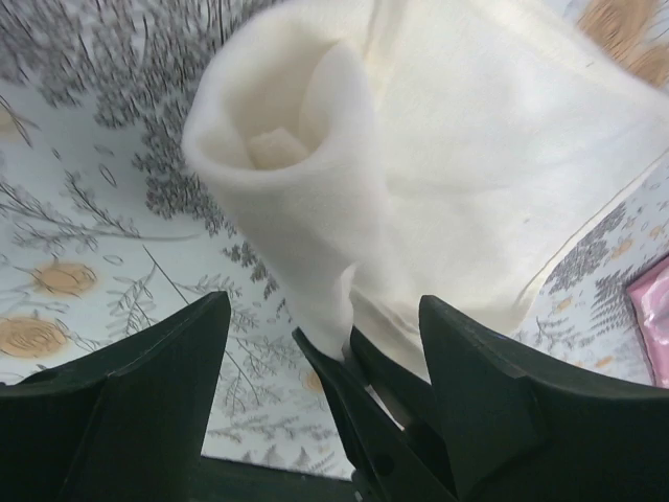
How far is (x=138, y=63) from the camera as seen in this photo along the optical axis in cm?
12.5

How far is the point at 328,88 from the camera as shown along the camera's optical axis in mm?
142

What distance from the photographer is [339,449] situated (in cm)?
36.6

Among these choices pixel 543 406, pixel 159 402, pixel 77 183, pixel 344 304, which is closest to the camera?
pixel 543 406

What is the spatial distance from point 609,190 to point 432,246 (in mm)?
117

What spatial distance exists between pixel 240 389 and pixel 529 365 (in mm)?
207

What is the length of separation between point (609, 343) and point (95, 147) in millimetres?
472

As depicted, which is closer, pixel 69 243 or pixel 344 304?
pixel 69 243

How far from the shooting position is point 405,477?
0.487 ft

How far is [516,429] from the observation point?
7.5 cm

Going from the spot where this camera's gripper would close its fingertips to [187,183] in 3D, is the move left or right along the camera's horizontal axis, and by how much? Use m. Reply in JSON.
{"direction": "left", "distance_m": 0.051}

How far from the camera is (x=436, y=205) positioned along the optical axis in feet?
0.669

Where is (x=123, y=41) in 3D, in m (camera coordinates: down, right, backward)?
(-0.063, -0.060, -0.120)

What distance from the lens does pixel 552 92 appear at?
0.587ft

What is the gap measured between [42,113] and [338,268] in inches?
4.45

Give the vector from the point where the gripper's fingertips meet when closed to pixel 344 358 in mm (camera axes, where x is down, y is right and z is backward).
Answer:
(30, 10, -40)

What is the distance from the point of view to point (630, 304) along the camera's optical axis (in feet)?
1.192

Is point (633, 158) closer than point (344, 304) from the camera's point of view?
No

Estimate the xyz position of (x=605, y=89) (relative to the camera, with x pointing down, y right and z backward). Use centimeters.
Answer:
(-7.6, 12.9, -18.7)

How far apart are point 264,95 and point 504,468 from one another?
12.9 centimetres

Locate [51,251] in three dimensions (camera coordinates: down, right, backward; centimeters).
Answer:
(-0.1, -10.6, -15.6)

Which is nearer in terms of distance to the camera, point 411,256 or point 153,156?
point 153,156

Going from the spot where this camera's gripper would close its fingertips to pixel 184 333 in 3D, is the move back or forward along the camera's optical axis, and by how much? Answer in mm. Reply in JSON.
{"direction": "back", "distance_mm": 43}

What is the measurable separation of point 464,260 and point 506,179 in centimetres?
5.4

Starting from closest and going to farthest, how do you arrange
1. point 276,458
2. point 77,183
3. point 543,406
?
1. point 543,406
2. point 77,183
3. point 276,458

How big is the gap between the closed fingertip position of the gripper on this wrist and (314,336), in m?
0.048

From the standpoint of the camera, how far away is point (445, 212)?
0.210 meters
